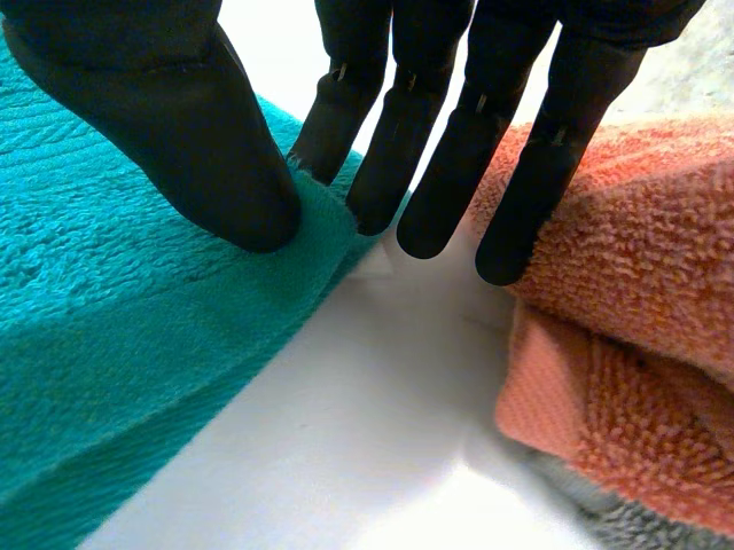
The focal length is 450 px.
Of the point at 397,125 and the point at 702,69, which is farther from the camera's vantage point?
the point at 702,69

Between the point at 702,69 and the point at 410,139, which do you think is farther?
the point at 702,69

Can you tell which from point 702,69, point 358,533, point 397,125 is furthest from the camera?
point 702,69

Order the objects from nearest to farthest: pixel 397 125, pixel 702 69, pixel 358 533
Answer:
pixel 358 533, pixel 397 125, pixel 702 69

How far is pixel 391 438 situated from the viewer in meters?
0.115

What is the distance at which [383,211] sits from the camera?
0.455 feet

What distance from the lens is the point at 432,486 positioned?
0.110 meters

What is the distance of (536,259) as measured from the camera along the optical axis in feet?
0.382

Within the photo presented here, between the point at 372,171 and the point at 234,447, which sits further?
the point at 372,171

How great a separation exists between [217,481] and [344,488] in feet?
0.093

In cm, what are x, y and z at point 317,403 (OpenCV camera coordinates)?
(-1.2, 3.4, 11.4)

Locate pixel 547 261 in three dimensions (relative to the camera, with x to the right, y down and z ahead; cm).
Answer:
(4.7, -0.2, 11.4)

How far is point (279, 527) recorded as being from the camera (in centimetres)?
9.4

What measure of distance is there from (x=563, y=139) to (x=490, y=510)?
0.093 meters

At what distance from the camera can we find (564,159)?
11.2 cm

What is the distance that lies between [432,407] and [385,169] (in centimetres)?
7.0

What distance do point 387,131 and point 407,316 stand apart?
57 millimetres

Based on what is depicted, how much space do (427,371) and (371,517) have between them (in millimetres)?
43

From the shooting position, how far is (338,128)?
0.135 meters

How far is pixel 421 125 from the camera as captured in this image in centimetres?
13.4

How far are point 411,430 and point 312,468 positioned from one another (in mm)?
28

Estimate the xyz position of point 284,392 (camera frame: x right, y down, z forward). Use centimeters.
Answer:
(-2.0, 3.0, 11.3)

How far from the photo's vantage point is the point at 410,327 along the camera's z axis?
141 mm
